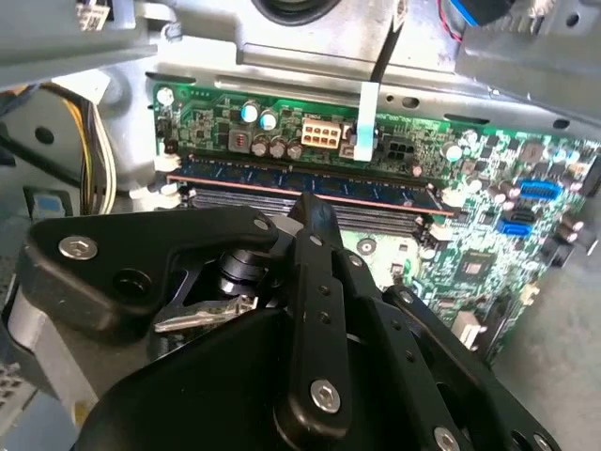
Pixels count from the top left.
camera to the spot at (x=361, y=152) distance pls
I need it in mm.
Looks like 177 millimeters.
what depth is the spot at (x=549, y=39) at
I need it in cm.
That's 11.9 centimeters.
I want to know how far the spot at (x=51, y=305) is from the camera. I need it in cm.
I'd estimate 6.5 centimeters.
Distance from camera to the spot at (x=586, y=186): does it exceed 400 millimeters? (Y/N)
N
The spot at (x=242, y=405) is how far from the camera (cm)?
It's about 6.2 centimeters away.
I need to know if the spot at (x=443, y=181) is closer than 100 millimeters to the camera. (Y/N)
N
